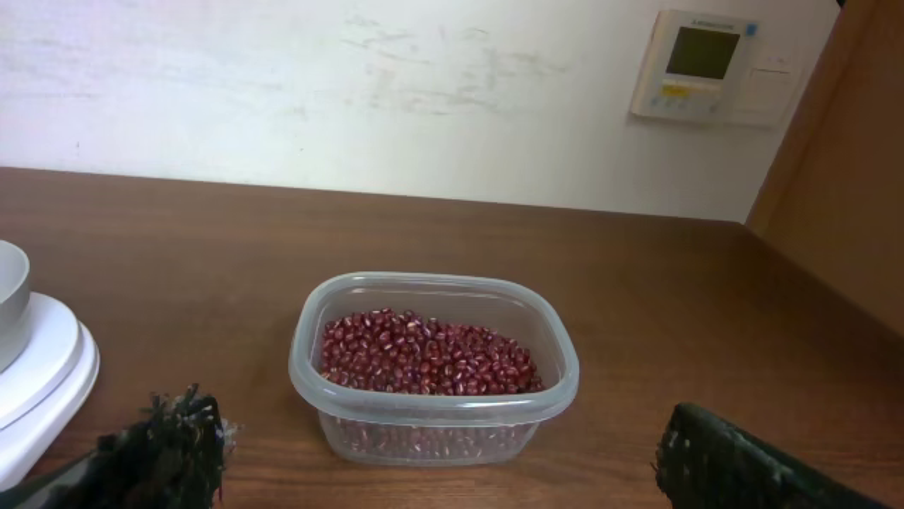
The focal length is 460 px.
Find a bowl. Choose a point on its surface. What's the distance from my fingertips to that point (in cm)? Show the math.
Where the fingertips would meet: pixel (447, 422), depth ≈ 9.5 cm
Bowl: pixel (387, 429), depth ≈ 23.9 cm
Forward = object depth - fingertip depth = 23.9 - 9.5 = 14.4 cm
Right of the fingertips ≈ -3.1 cm
Down from the fingertips ≈ 5.7 cm
Distance = √(forward² + right² + down²) = √(14.4² + (-3.1)² + 5.7²) = 15.8 cm
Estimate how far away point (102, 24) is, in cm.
49.2
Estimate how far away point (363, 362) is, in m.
0.279
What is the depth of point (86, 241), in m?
0.434
